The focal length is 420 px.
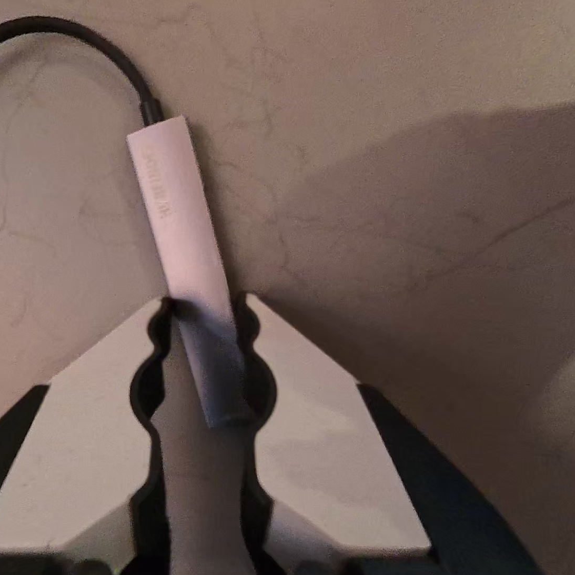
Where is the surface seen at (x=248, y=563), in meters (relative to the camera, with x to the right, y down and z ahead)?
(-0.016, 0.111, 0.157)

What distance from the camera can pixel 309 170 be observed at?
15.9cm

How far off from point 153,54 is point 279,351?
0.366 feet

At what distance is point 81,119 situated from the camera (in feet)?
0.47

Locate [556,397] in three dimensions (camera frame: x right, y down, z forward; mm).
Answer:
(97, 44, 177)

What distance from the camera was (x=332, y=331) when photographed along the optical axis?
0.530ft

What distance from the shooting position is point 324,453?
0.08 meters

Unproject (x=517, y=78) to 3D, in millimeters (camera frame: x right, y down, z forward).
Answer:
(73, -67, 170)

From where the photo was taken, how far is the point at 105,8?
5.69 inches

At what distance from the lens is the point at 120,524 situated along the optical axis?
0.192 feet

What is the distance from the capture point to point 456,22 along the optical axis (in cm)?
16.6

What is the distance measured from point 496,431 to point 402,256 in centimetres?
7.6

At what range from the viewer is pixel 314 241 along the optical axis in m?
0.16

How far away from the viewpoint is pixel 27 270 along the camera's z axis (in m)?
0.14
